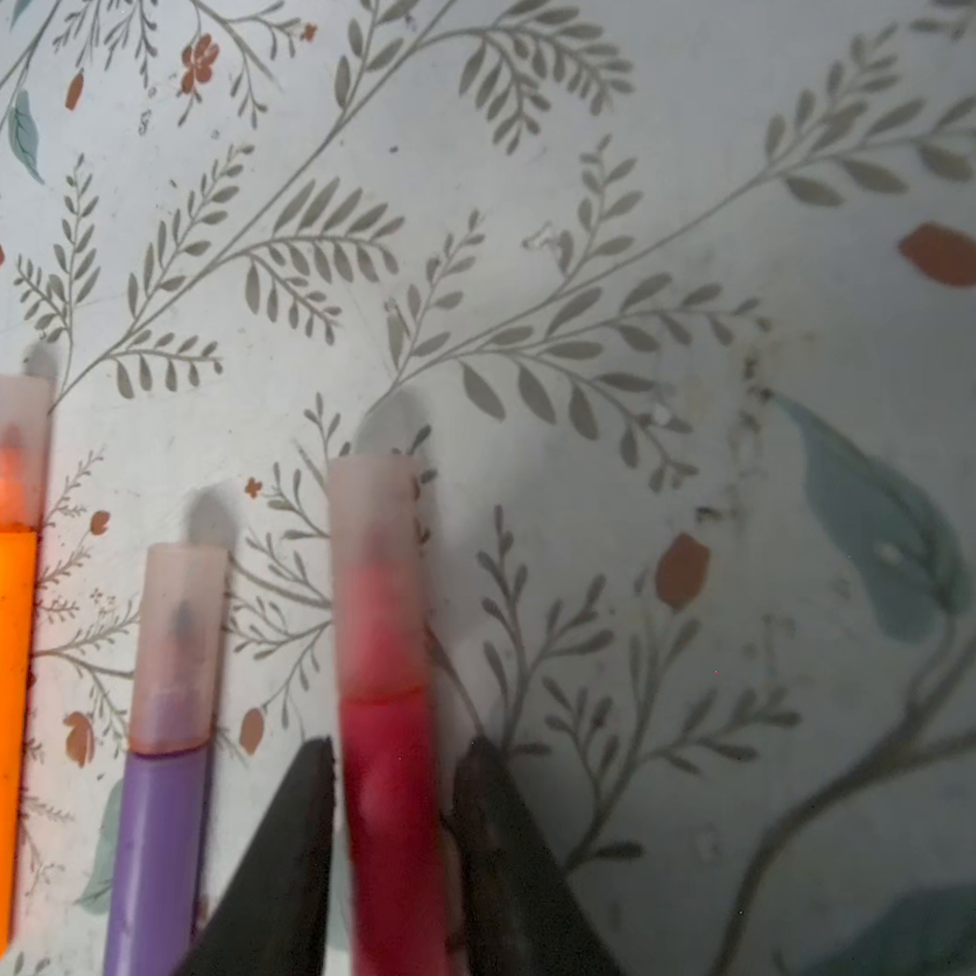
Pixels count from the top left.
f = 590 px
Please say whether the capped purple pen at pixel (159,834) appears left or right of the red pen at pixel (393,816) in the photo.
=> left
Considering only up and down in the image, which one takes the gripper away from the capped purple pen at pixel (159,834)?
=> up
